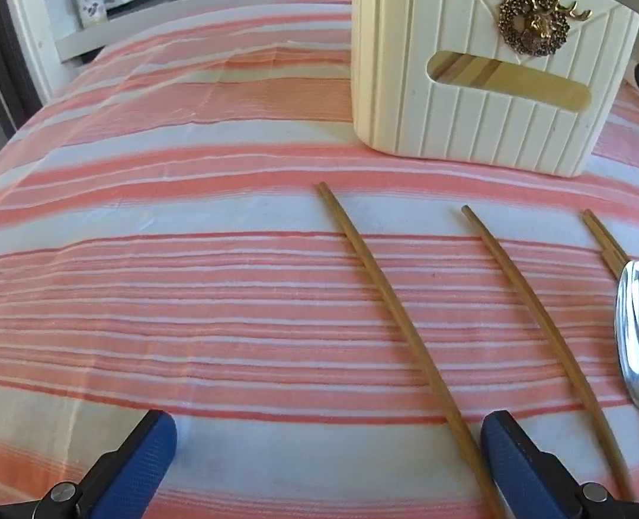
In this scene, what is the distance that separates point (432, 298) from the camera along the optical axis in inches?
5.32

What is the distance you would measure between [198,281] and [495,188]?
0.513 ft

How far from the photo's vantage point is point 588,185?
0.619 feet

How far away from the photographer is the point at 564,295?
134 millimetres

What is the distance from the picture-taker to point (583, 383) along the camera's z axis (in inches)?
4.12

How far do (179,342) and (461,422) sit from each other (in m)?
0.103

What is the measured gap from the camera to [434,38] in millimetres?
144

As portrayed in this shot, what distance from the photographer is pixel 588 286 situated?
137 mm

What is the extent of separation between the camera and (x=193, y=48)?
38.0 centimetres

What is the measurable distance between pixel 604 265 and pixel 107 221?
261 mm

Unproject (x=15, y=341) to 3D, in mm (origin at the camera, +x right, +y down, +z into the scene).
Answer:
(-146, 33, 127)

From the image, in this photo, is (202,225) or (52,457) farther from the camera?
(202,225)

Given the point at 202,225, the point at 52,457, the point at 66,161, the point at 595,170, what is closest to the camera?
the point at 52,457

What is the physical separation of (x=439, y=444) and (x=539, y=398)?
4.2cm

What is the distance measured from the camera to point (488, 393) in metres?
0.109

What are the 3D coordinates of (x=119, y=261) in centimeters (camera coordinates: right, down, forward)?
(-9.4, -0.2, 15.4)

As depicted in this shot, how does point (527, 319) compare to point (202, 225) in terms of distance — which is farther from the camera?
point (202, 225)
